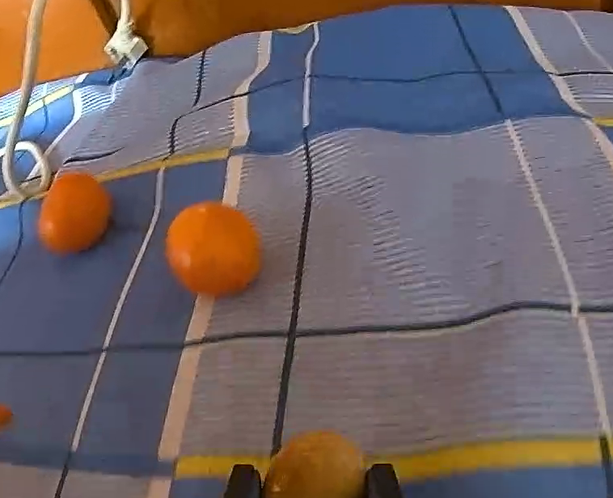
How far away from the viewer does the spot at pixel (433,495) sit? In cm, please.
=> Looks like 11 centimeters.
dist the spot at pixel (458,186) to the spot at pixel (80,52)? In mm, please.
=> The distance is about 340 millimeters.
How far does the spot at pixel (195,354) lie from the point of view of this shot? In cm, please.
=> It's about 17 centimeters away.
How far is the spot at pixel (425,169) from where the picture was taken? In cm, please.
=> The spot at pixel (425,169) sits about 20 centimeters away.
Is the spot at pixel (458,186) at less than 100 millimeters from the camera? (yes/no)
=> no
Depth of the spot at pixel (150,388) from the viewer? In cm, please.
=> The depth is 16 centimeters.
